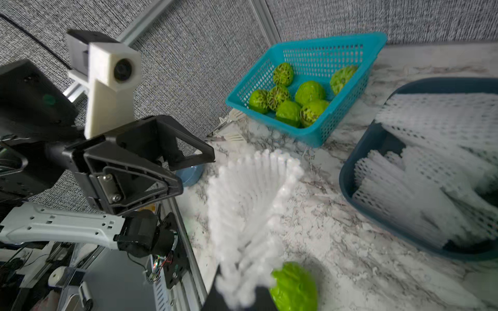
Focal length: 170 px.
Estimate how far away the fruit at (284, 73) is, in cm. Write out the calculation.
Actual size ≈ 6.5 cm
Opposite edges: (273, 72), (293, 75)
Size in pixels = √((293 − 273)² + (75 − 72)²) = 20 px
Distance from the camera = focal length × actual size / size in pixels = 170 × 6.5 / 20 = 55.2 cm
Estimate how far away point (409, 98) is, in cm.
28.3
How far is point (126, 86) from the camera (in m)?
0.151
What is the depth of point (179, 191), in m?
0.150
